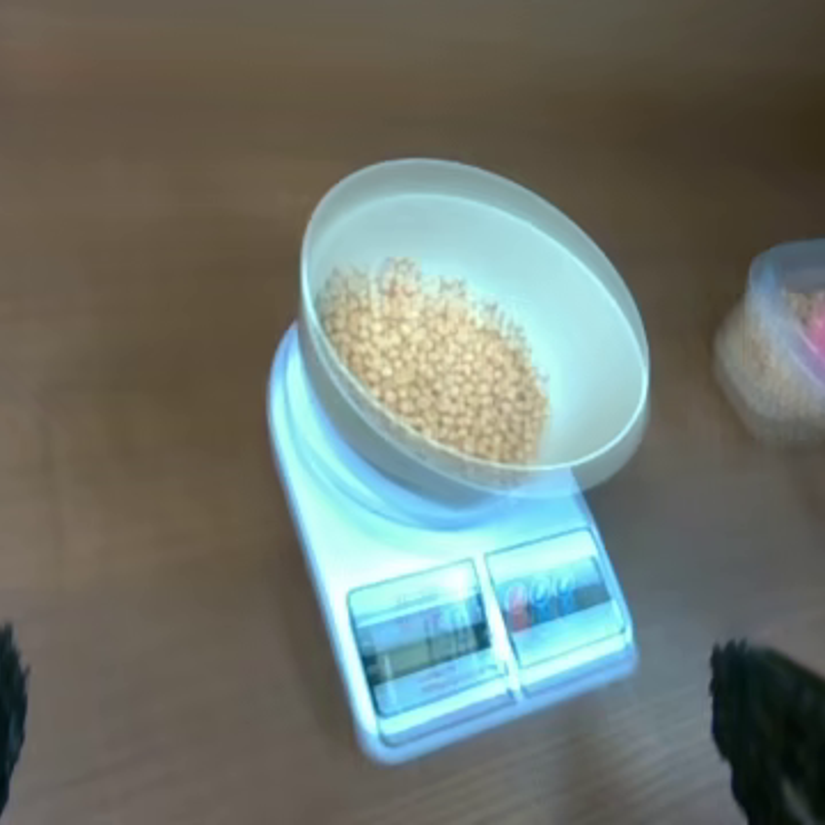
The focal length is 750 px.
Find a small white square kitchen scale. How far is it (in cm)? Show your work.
Position in the image: (473, 610)
Edges: (390, 162), (551, 705)
Apparent span = sqrt((551 - 390)**2 + (705 - 162)**2) = 566 px
True span ~ 26.8 cm
Distance from the camera = focal length * true span / apparent span = 750 * 26.8 / 566 = 35.5 cm
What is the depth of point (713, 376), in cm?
51.0
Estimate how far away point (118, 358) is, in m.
0.37
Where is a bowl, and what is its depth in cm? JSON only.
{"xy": [438, 214], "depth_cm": 37.9}
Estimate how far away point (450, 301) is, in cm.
38.4
